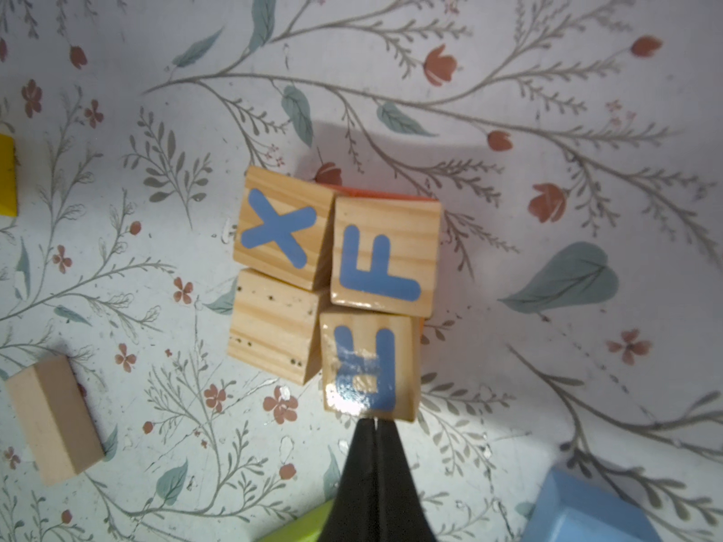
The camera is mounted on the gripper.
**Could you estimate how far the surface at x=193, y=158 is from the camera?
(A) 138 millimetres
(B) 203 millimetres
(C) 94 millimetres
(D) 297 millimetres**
A

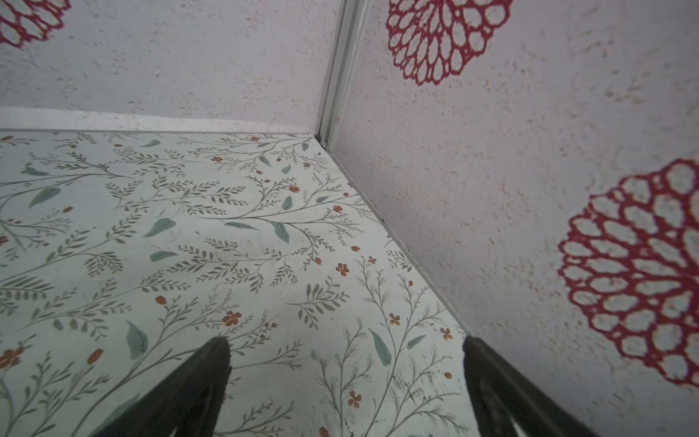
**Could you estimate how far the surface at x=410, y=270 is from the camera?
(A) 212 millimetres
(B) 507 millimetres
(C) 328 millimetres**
C

